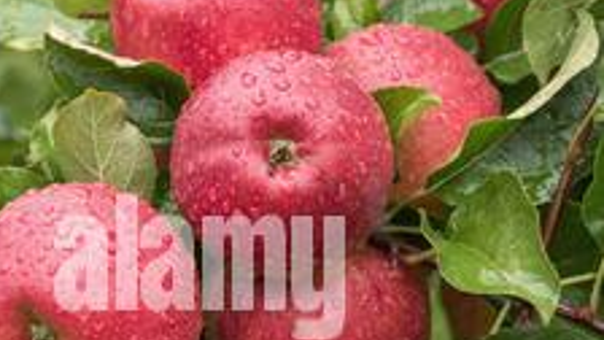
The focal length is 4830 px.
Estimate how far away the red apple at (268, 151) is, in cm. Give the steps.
Opposite edges: (170, 151), (393, 151)
Real span ~ 6.9 cm
Span in the image = 393 - 170 = 223 px
Distance from the camera = focal length * real span / span in the image = 4830 * 6.9 / 223 = 149.4 cm
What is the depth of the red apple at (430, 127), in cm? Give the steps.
Opposite edges: (351, 33), (423, 191)
Real span ~ 5.6 cm
Span in the image = sqrt((423 - 351)**2 + (191 - 33)**2) = 174 px
Distance from the camera = focal length * real span / span in the image = 4830 * 5.6 / 174 = 155.4 cm
